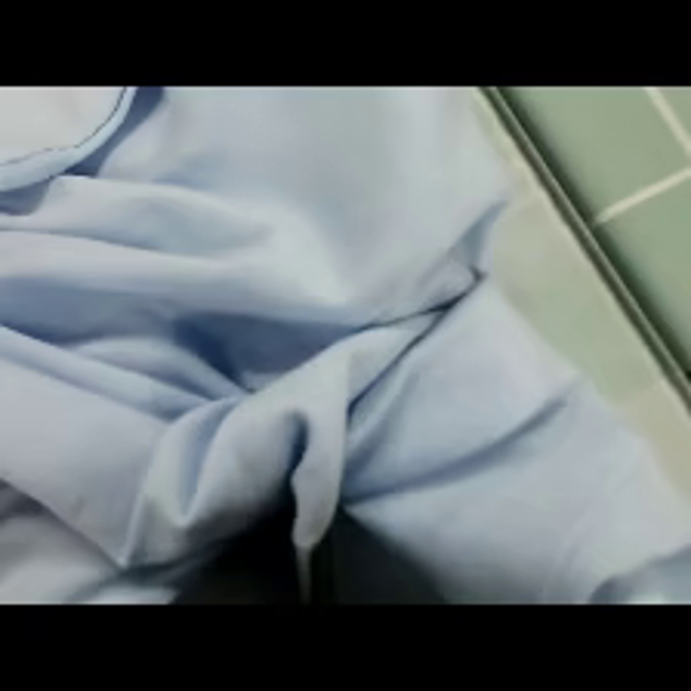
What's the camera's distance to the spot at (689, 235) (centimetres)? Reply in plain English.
Roughly 20.1 centimetres.
